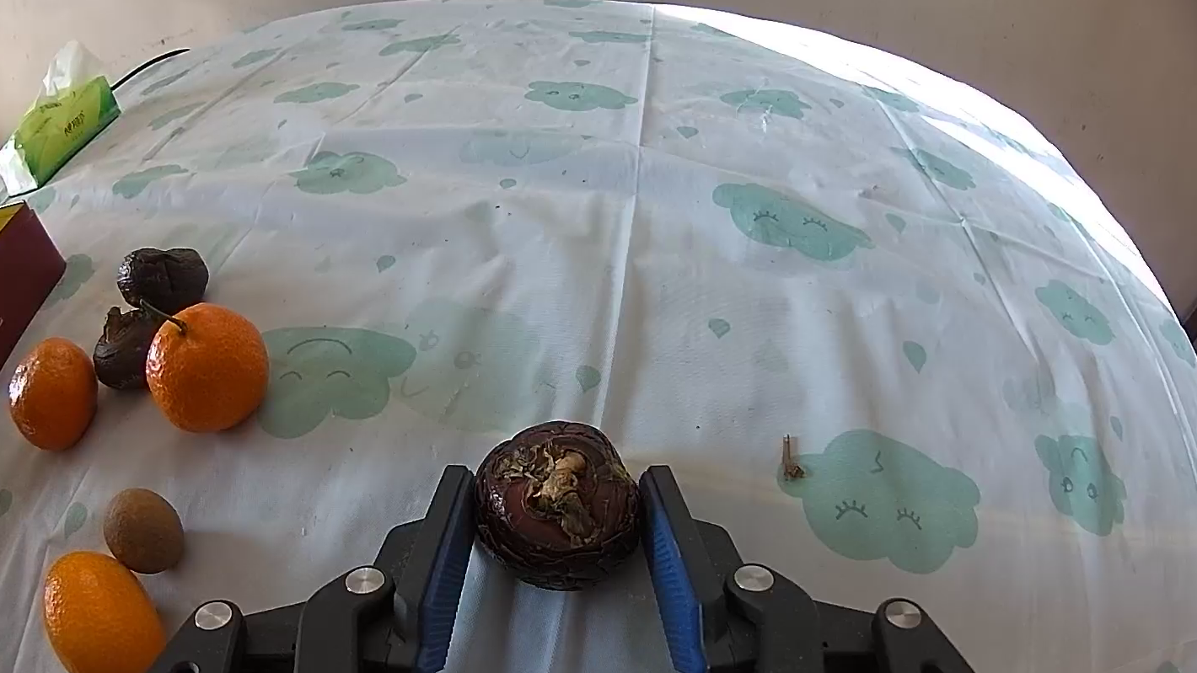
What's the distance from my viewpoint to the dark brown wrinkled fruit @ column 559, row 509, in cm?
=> Around 10.1 centimetres.
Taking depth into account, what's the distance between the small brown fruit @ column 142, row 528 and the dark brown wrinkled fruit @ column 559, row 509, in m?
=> Around 0.109 metres.
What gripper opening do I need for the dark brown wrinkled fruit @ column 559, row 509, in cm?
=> Around 3.4 centimetres.
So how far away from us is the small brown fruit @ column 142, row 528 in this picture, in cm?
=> Around 9.7 centimetres.
